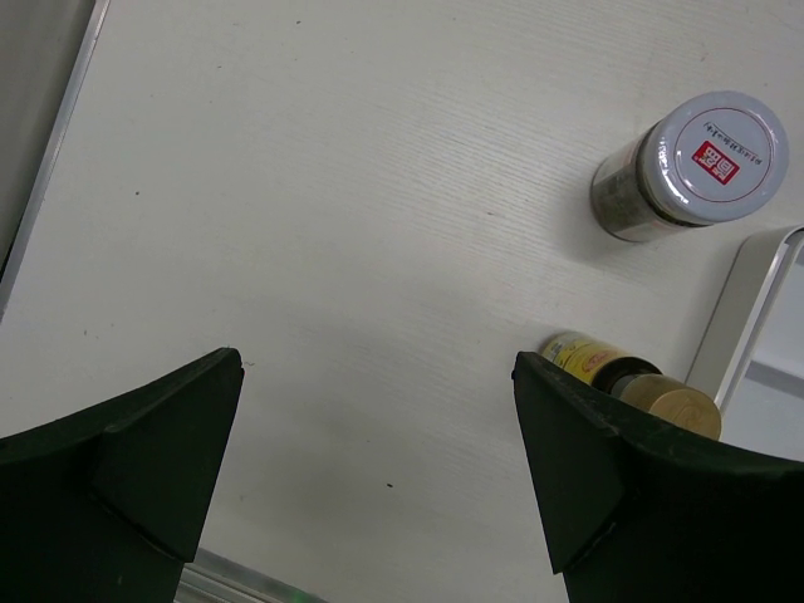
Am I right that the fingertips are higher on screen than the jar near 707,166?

Nope.

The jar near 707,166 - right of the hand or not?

Yep.

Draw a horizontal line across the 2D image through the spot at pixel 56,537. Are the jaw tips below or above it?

Above.

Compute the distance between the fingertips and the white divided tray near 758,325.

About 24.9 centimetres.

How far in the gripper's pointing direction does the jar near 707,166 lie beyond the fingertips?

About 11.5 centimetres.

